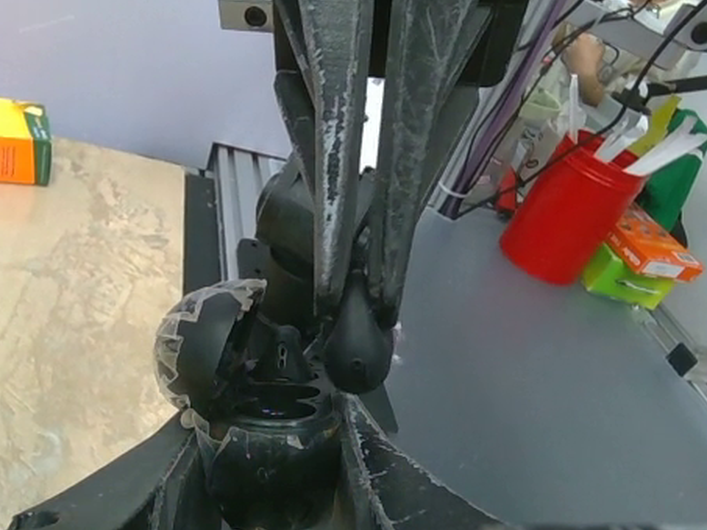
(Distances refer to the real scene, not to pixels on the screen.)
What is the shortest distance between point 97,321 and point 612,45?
63.8 centimetres

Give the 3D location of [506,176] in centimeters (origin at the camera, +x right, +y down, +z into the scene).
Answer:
(20.4, -11.7, 84.1)

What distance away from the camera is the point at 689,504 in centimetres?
51.9

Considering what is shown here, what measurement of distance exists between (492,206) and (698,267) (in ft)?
0.842

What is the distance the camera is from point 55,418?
0.362 metres

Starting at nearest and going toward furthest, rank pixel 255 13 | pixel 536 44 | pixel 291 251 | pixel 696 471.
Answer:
pixel 255 13 → pixel 291 251 → pixel 696 471 → pixel 536 44

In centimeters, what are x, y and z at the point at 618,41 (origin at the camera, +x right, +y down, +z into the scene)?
(29.4, -24.8, 71.0)

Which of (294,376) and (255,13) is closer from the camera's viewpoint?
(294,376)

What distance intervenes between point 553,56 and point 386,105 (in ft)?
2.224

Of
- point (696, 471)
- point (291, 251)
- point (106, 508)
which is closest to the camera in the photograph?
point (106, 508)

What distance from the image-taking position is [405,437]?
1.497ft

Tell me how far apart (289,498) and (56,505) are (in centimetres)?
4.0

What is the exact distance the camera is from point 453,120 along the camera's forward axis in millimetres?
157

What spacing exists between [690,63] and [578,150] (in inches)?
8.96

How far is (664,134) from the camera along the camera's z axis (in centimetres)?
80.0

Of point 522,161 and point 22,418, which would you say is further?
point 522,161

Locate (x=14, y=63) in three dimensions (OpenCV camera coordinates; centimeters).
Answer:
(-34.7, -20.7, 61.1)

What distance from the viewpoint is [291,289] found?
46.0 centimetres

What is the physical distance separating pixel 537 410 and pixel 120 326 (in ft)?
1.185

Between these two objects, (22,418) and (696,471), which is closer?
(22,418)

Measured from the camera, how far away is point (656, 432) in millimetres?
586

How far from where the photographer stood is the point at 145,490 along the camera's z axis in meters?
0.080

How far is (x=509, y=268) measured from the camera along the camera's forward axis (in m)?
0.743
